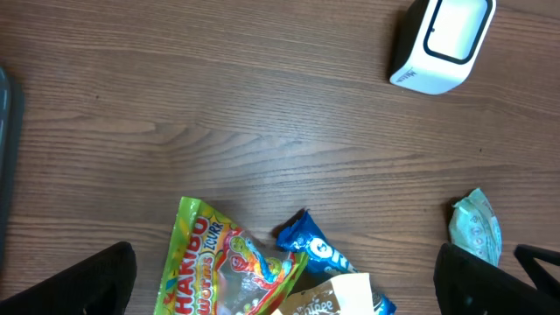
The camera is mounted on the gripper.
**how far is the white barcode scanner away from the gripper tips
(Unit: centimetres) Roughly is fine.**
38 centimeters

**The blue Oreo pack located at <302, 237> — how far ahead of the fingertips along the approach axis in centimetres? Roughly is fine.**
20 centimeters

**distance gripper fingertips→the teal packet located at <475, 231> in centimetres? Roughly is fine.**
40 centimeters

